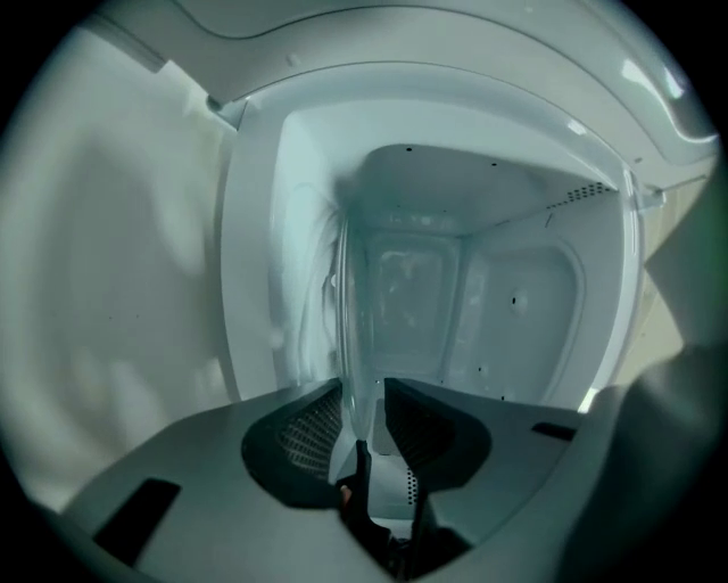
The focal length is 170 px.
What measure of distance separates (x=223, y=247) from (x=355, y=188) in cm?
11.5

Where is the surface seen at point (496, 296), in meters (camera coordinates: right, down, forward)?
(0.175, 0.004, 0.198)

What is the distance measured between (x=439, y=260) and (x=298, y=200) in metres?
0.281

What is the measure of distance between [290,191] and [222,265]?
0.045 m

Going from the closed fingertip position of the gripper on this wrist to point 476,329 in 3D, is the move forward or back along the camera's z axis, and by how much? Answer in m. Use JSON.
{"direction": "forward", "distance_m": 0.135}

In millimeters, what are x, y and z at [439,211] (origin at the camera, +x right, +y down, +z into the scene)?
(101, -113, 213)

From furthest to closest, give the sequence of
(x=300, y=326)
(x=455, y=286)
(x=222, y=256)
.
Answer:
(x=455, y=286)
(x=300, y=326)
(x=222, y=256)

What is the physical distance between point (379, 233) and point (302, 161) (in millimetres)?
233

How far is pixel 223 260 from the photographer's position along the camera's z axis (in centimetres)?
6.2

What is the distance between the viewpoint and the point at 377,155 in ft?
0.275

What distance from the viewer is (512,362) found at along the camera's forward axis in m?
0.153

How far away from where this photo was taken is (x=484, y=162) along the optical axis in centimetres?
7.4

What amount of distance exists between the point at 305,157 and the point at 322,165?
0.021 meters

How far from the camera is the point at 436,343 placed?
0.320 m

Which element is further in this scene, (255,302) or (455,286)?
(455,286)

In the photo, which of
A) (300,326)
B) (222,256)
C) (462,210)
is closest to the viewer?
(222,256)

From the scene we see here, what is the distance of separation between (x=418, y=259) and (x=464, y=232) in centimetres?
9.3

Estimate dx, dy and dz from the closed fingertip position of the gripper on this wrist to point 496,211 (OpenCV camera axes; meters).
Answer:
(0.129, -0.140, 0.036)

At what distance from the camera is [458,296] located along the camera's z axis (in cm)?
28.6

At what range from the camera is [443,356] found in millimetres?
313

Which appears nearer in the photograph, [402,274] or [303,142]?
[303,142]

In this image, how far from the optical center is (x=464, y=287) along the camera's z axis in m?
0.271

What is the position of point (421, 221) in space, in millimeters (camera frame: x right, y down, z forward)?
(88, -115, 256)

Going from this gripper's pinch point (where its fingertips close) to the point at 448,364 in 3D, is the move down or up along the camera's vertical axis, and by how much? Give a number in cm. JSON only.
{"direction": "down", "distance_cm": 8.2}

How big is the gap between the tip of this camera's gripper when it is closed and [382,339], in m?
0.227

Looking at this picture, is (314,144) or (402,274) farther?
(402,274)

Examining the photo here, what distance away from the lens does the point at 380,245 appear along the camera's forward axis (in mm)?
306
